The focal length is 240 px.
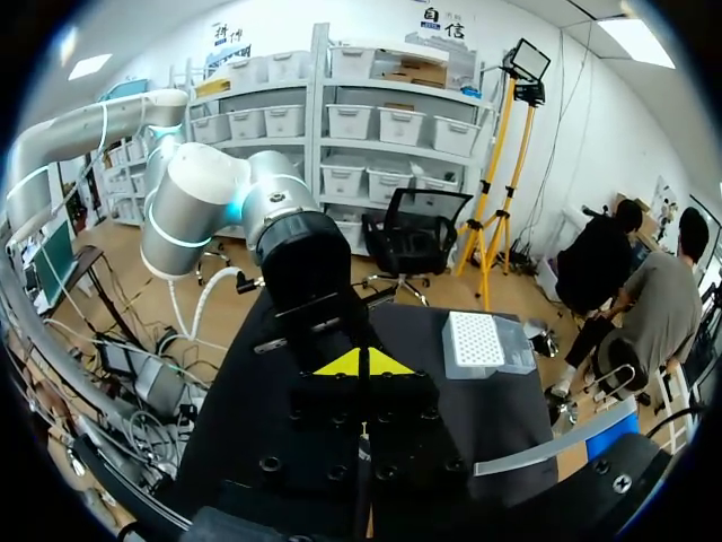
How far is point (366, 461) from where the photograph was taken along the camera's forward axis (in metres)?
0.278

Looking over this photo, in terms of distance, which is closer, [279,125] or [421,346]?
[421,346]

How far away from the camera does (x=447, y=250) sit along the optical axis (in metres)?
1.339

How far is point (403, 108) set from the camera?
4.527ft

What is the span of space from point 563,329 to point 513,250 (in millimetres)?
1034

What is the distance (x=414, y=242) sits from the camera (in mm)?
1353

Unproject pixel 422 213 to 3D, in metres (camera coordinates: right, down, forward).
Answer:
(0.297, -0.267, 1.207)

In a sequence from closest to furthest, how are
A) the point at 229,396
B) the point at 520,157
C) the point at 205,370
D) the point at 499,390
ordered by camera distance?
1. the point at 229,396
2. the point at 499,390
3. the point at 205,370
4. the point at 520,157

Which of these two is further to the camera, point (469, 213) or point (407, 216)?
point (469, 213)

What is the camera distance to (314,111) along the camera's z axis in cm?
127.9

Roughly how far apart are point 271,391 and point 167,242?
306mm

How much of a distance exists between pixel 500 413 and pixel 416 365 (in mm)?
206

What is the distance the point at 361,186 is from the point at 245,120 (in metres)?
1.019

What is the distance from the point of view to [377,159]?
1.750 m

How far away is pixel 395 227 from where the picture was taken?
129.5 cm

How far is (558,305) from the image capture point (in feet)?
5.533

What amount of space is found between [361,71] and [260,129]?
0.832 m

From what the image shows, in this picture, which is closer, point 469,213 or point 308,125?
point 308,125

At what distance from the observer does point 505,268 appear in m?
1.923

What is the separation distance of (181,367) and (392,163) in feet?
6.597

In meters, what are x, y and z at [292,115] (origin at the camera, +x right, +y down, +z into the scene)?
(-0.486, -0.989, 1.306)

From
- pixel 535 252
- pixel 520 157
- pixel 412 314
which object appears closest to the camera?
pixel 412 314

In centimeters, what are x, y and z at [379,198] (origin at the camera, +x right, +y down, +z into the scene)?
(9.3, -45.4, 157.8)
